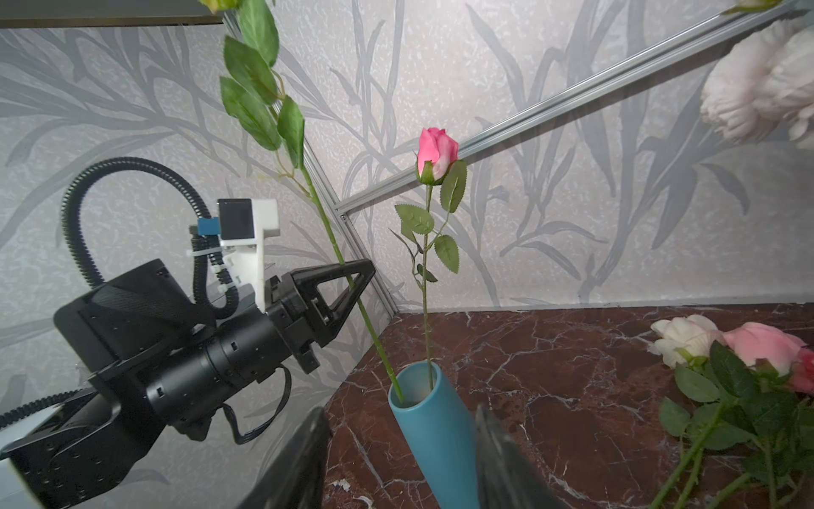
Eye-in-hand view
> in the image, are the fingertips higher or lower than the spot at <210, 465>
Higher.
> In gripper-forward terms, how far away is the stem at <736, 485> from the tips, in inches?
3.9
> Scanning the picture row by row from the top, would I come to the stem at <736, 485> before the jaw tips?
No.
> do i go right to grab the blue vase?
Yes.
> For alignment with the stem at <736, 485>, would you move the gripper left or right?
right
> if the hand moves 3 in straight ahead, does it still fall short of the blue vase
Yes.
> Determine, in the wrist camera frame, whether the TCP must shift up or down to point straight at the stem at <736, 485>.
down
